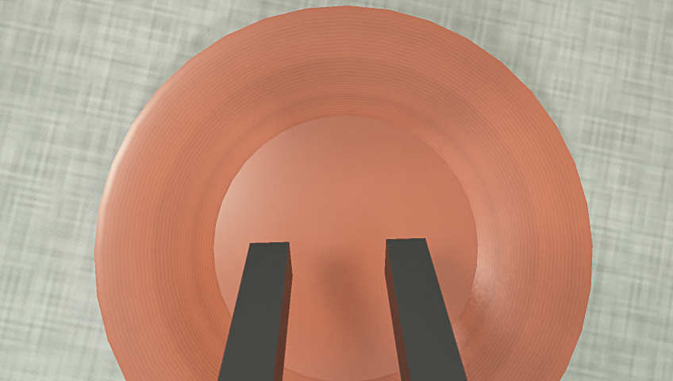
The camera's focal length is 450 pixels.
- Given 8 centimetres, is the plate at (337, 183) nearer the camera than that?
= no
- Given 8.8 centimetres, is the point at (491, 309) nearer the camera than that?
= no
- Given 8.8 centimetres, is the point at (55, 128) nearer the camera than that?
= no
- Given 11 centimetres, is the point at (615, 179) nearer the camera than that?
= no
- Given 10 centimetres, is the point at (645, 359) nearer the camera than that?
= no
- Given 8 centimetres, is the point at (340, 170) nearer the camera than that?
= no
